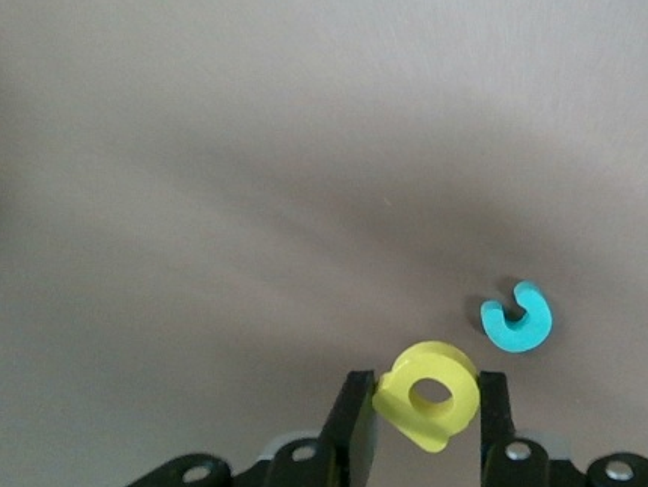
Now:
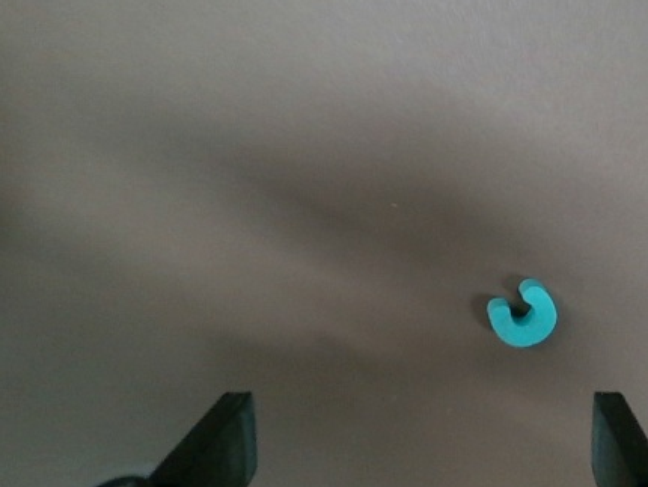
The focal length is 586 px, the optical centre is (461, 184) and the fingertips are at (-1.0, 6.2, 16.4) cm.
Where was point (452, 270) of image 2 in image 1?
[444, 269]
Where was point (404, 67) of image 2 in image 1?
[399, 60]
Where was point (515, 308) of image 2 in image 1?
[508, 312]
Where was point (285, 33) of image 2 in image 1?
[280, 26]
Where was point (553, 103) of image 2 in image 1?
[552, 99]
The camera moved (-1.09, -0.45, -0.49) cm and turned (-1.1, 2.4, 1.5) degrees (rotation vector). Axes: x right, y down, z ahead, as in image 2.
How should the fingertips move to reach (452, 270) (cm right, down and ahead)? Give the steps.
Same point in image 1: (444, 269)
Lens distortion: small
Without the rotation = (444, 269) rotated by (1.1, -2.4, -1.5) degrees = (422, 258)
Parallax in x = 422 − 452 = -30 px
Pixels from centre = 422 − 461 = -39 px
Depth = (focal length × move right − pixels from centre × move ahead) ÷ parallax = (586 × (-1.09) − (-39) × (-0.49)) ÷ (-30) = (-638.74 − 19.11) ÷ (-30) = -657.85 ÷ (-30) = 21.9 cm
Right of the camera = (x − centre x) × depth ÷ focal length = (452 − 461) × 21.9 ÷ 586 = -0.3 cm
Down from the camera = (y − centre y) × depth ÷ focal length = (270 − 184) × 21.9 ÷ 586 = 3.2 cm
From the fingertips = (right, down, depth) − fingertips = (-0.3, 3.2, 21.9) − (-1.0, 6.2, 16.4) = (0.7, -3.0, 5.5) cm
Between the fingers? no
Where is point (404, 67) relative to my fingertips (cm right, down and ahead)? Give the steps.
Same point in image 1: (399, 60)
Lens distortion: small
Without the rotation = (399, 60) rotated by (1.1, -2.4, -1.5) degrees = (370, 49)
Parallax in x = 370 − 404 = -34 px
Pixels from centre = 370 − 461 = -91 px
Depth = (focal length × move right − pixels from centre × move ahead) ÷ parallax = (586 × (-1.09) − (-91) × (-0.49)) ÷ (-34) = (-638.74 − 44.59) ÷ (-34) = -683.33 ÷ (-34) = 20.1 cm
Right of the camera = (x − centre x) × depth ÷ focal length = (404 − 461) × 20.1 ÷ 586 = -2.0 cm
Down from the camera = (y − centre y) × depth ÷ focal length = (67 − 184) × 20.1 ÷ 586 = -4.0 cm
From the fingertips = (right, down, depth) − fingertips = (-2.0, -4.0, 20.1) − (-1.0, 6.2, 16.4) = (-1.0, -10.2, 3.7) cm
Between the fingers? no
